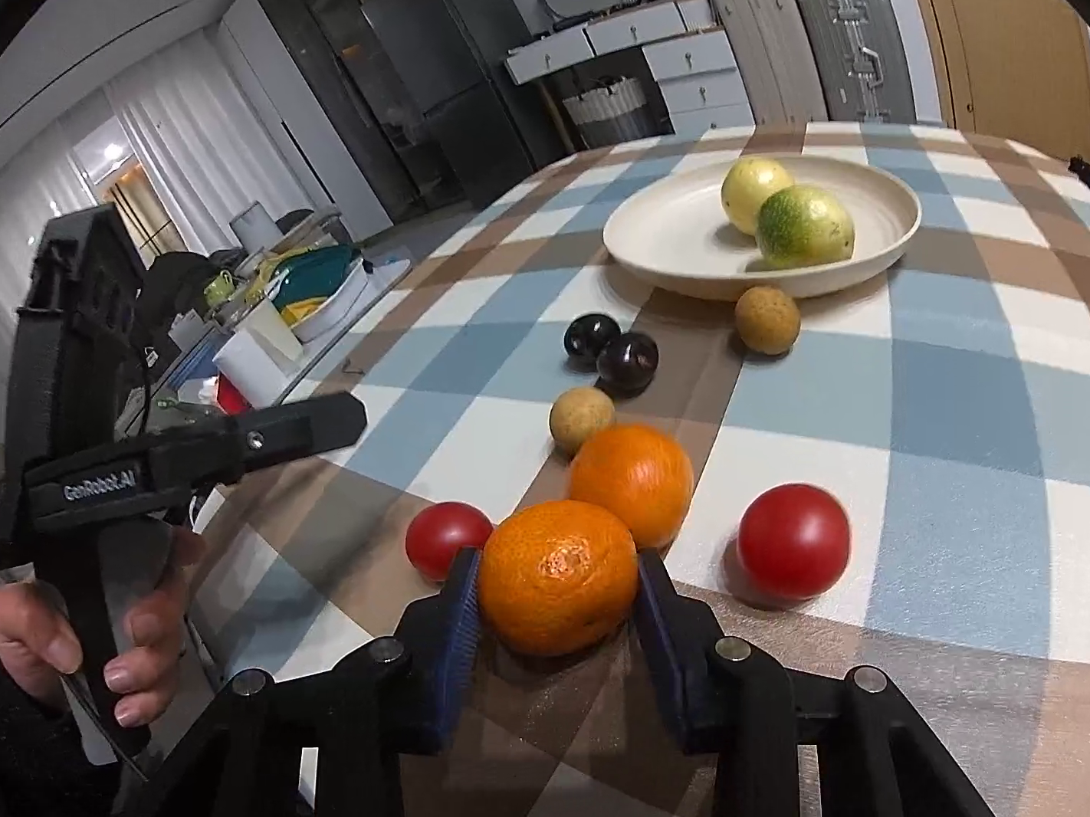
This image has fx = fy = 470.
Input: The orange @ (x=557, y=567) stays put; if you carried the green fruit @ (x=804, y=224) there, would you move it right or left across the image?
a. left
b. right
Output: a
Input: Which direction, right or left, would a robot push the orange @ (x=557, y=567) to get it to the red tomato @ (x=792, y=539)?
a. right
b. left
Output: a
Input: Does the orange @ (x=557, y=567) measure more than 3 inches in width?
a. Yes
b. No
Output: b
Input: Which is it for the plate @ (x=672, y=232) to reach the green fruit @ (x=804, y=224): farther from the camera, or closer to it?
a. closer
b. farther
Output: a
